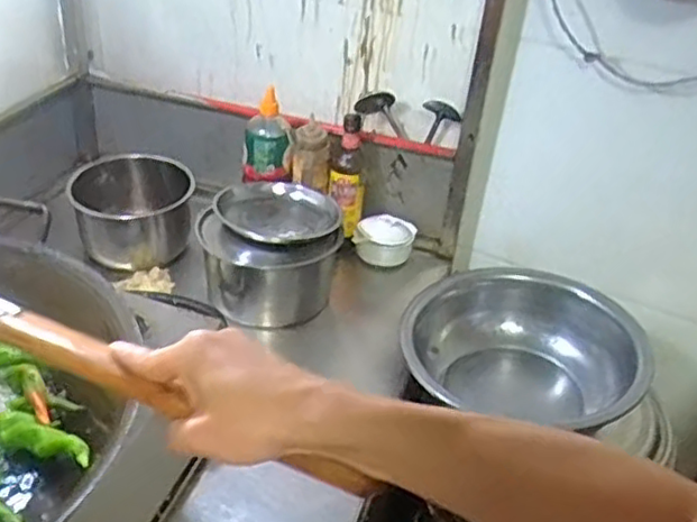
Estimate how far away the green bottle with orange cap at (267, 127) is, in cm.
125.8
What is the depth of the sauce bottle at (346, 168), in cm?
131.8
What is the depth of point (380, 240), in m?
1.297
